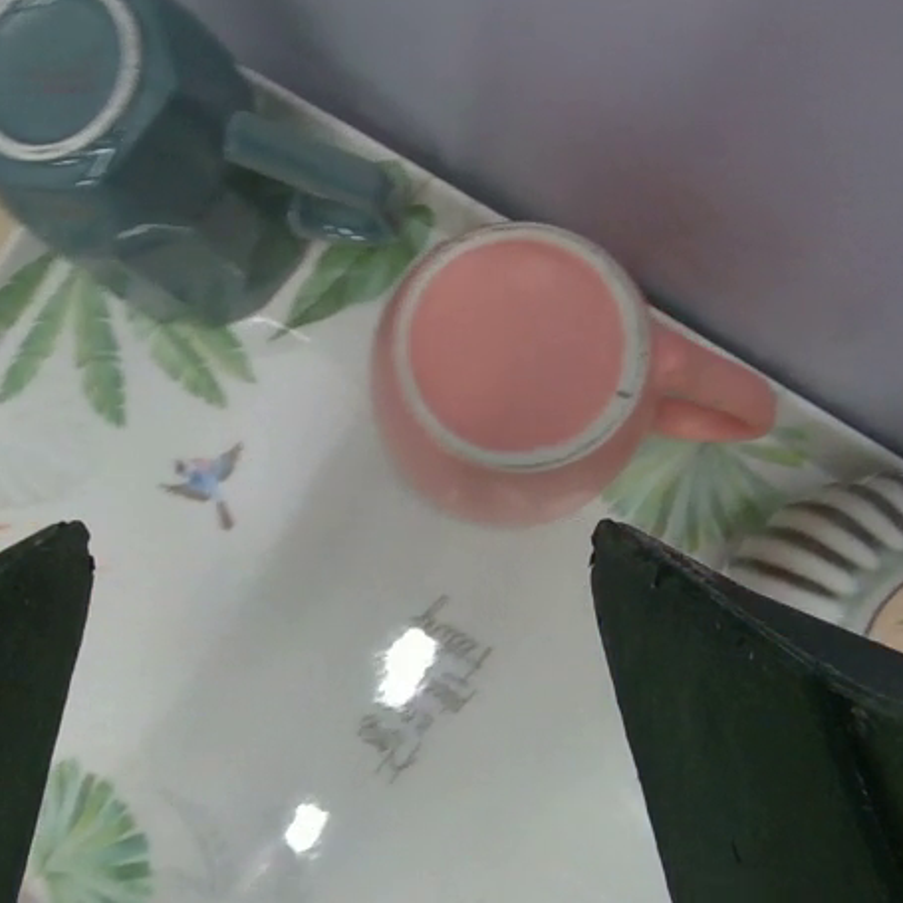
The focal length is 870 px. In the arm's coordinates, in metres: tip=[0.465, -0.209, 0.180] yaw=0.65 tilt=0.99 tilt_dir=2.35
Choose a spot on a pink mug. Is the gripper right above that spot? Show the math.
Pink mug: at (530, 372)
Spot straight below the gripper: (425, 588)
Error right in the picture: about 0.035 m
Error up in the picture: about 0.048 m
Picture right, in the arm's axes = (cos(yaw), sin(yaw)) = (cos(0.65), sin(0.65)) = (0.796, 0.605)
Picture up, in the arm's axes = (-sin(yaw), cos(yaw)) = (-0.605, 0.796)
Move = error right * picture right + error up * picture up = 0.035 * (0.796, 0.605) + 0.048 * (-0.605, 0.796) = (-0.001, 0.059) m
Goal = tip + move = (0.465, -0.209) + (-0.001, 0.059) = (0.464, -0.150) m
Length of the move = sqrt((-0.001)^2 + 0.059^2) = 0.059 m
Lined up (within 0.02 m)? 0.059 >= 0.02, so no
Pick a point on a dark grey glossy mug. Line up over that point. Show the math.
Dark grey glossy mug: at (169, 187)
Spot straight below the gripper: (425, 588)
Error right in the picture: about -0.054 m
Error up in the picture: about 0.103 m
Picture right, in the arm's axes = (cos(yaw), sin(yaw)) = (cos(0.65), sin(0.65)) = (0.796, 0.605)
Picture up, in the arm's axes = (-sin(yaw), cos(yaw)) = (-0.605, 0.796)
Move = error right * picture right + error up * picture up = -0.054 * (0.796, 0.605) + 0.103 * (-0.605, 0.796) = (-0.105, 0.049) m
Goal = tip + move = (0.465, -0.209) + (-0.105, 0.049) = (0.360, -0.160) m
Length of the move = sqrt((-0.105)^2 + 0.049^2) = 0.116 m
Lined up before moving (within 0.02 m)? 0.116 >= 0.02, so no
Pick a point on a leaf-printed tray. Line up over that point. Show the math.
Leaf-printed tray: at (344, 719)
Spot straight below the gripper: (425, 588)
Error right in the picture: about -0.030 m
Error up in the picture: about -0.044 m
Picture right, in the arm's axes = (cos(yaw), sin(yaw)) = (cos(0.65), sin(0.65)) = (0.796, 0.605)
Picture up, in the arm's axes = (-sin(yaw), cos(yaw)) = (-0.605, 0.796)
Move = error right * picture right + error up * picture up = -0.030 * (0.796, 0.605) + (-0.044) * (-0.605, 0.796) = (0.003, -0.053) m
Goal = tip + move = (0.465, -0.209) + (0.003, -0.053) = (0.468, -0.262) m
Length of the move = sqrt(0.003^2 + (-0.053)^2) = 0.053 m
Lined up before moving (within 0.02 m)? 0.053 >= 0.02, so no
